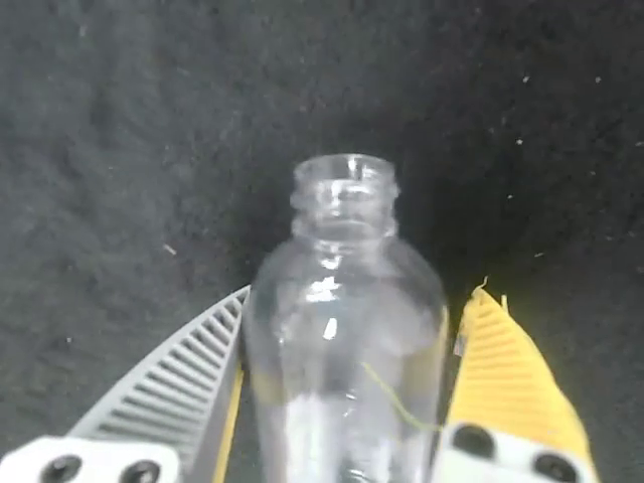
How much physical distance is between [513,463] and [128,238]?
0.304 feet

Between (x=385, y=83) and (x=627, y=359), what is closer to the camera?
(x=385, y=83)

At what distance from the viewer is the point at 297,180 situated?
0.104 metres

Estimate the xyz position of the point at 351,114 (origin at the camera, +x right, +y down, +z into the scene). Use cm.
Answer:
(0.9, -2.6, 10.0)

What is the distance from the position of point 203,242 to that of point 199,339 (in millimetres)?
23

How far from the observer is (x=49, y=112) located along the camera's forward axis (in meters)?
0.099

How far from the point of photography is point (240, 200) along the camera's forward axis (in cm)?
10.8

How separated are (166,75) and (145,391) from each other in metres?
0.064

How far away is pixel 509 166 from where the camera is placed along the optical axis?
10.4 cm

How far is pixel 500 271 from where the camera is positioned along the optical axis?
0.116 metres

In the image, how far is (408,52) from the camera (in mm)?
93

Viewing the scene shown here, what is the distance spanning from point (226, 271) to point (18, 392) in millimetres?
76

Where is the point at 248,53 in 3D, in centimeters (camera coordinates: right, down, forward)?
(-1.3, -3.7, 9.4)

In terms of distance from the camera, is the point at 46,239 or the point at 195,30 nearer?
the point at 195,30

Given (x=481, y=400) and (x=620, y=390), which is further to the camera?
(x=620, y=390)

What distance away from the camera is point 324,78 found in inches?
3.80

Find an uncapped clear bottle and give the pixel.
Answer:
(343,332)

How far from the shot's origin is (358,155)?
4.02 inches
